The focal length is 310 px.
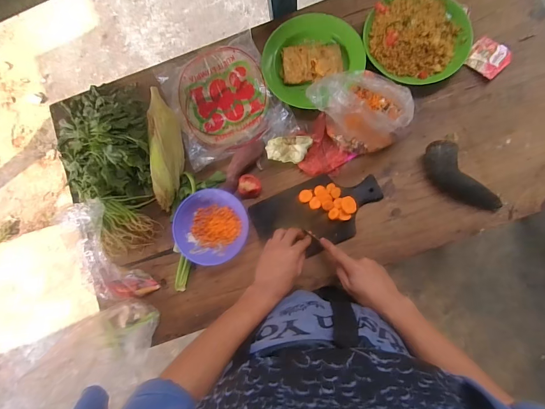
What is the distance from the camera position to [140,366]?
1.903 ft

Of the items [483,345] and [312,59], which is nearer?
[312,59]

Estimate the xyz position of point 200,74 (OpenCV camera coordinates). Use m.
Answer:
(-0.166, -0.300, 0.720)

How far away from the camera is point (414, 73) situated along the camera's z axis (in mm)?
674

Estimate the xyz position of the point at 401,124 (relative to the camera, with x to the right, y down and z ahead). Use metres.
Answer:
(0.231, -0.144, 0.562)

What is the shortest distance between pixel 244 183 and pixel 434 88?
475 millimetres

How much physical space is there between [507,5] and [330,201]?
63.2 centimetres

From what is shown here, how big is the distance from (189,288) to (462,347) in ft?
4.75

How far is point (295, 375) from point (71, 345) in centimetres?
45.8

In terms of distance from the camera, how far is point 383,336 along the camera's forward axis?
0.43 metres

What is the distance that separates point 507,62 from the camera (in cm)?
69.4

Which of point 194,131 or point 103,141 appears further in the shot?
point 194,131

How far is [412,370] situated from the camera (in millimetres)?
276

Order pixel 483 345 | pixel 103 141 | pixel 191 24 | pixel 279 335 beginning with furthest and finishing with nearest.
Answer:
pixel 191 24
pixel 483 345
pixel 103 141
pixel 279 335

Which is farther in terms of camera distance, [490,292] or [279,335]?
[490,292]

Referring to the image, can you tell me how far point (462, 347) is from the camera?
1.48 meters

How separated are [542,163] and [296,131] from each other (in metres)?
0.53

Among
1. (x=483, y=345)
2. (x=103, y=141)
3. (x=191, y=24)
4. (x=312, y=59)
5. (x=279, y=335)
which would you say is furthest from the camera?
(x=191, y=24)

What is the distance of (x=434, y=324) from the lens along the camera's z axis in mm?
1415

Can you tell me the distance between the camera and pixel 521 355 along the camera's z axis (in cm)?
145.3

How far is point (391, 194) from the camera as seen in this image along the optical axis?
0.65 m

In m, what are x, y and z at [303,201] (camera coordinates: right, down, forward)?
(0.063, -0.006, 0.645)

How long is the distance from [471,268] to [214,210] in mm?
1420
